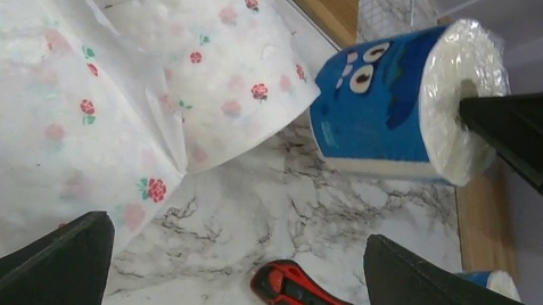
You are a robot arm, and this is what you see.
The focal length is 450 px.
How much do the fingers need to go left or right to get in line with the red-and-black utility knife seen at (284,286)?
A. right: 1.2 inches
B. left: 1.2 inches
A
Given the gripper's current pointing direction, how far ahead of the fingertips is the red-and-black utility knife seen at (284,286)?
A. 0.9 inches
B. 3.2 inches
C. 1.7 inches
B
